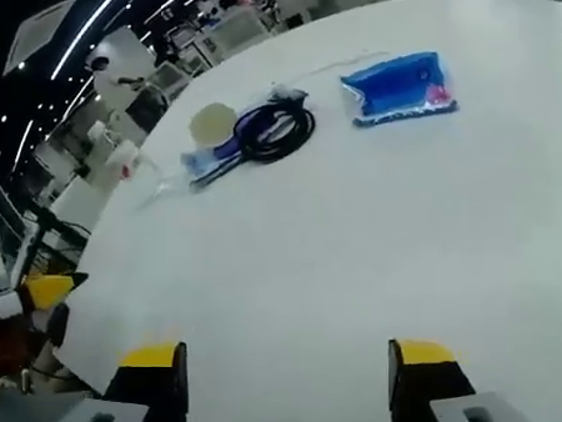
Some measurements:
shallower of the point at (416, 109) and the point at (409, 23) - the point at (416, 109)
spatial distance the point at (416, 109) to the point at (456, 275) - 197 millimeters
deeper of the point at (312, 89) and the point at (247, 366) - the point at (312, 89)
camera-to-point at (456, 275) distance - 148 millimeters
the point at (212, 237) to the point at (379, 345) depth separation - 146 millimeters
